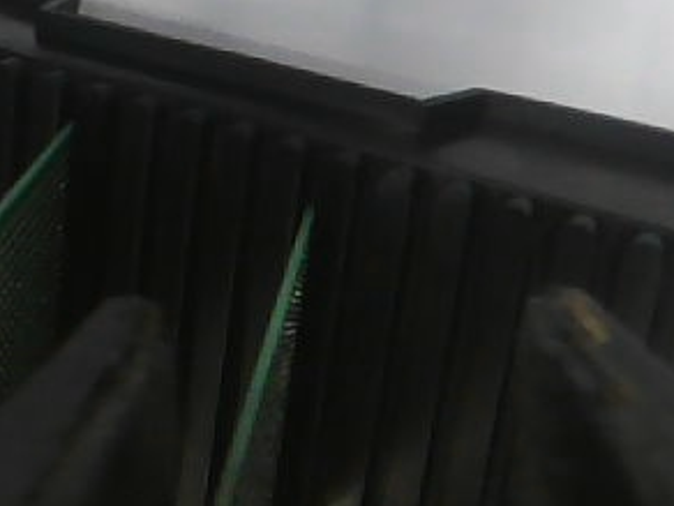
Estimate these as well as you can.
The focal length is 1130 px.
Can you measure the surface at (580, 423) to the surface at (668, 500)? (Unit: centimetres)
1.6cm

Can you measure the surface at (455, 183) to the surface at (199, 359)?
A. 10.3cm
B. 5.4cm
B. 5.4cm

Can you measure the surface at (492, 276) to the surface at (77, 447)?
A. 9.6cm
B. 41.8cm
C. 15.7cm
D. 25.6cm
A. 9.6cm

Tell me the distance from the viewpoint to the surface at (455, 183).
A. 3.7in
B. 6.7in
B. 6.7in

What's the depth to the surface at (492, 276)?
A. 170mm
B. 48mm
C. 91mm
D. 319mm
A. 170mm

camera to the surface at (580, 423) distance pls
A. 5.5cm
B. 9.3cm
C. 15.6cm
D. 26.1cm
B. 9.3cm

